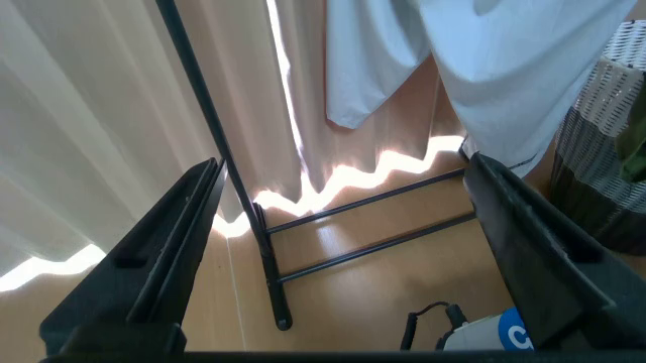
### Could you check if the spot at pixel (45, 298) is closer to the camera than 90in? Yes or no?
yes

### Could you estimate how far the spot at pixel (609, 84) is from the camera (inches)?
roughly 28.2in

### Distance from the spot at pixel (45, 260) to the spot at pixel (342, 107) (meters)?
roughly 0.968m

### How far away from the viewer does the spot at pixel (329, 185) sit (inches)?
roughly 44.1in

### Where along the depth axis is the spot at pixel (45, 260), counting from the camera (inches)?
roughly 38.0in

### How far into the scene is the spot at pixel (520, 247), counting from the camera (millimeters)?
roughly 136mm

